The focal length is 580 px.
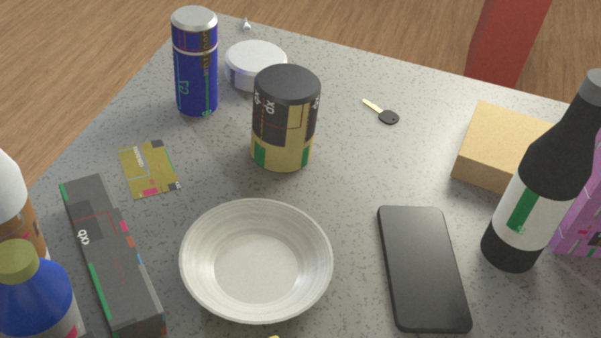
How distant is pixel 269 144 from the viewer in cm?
65.3

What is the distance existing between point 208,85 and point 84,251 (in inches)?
10.34

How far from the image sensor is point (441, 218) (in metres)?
0.648

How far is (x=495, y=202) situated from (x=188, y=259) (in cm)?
36.5

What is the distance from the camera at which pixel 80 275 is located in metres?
0.561

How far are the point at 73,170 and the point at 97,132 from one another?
6.6cm

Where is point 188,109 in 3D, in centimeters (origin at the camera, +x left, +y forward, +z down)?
(14.0, 72.7, -7.4)

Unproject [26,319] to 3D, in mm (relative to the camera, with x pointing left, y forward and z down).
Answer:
(194, 412, 107)

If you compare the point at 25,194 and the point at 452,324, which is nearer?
the point at 25,194

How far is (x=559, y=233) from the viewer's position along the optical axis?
62.8 cm

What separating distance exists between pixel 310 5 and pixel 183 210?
2253 mm

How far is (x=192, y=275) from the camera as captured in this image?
55.2 cm

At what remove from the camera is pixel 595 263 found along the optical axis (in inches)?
25.00

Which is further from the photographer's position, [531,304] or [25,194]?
[531,304]

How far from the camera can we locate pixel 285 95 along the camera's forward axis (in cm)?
61.3

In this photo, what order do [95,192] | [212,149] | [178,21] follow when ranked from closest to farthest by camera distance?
[95,192] → [178,21] → [212,149]

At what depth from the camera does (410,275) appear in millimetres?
589
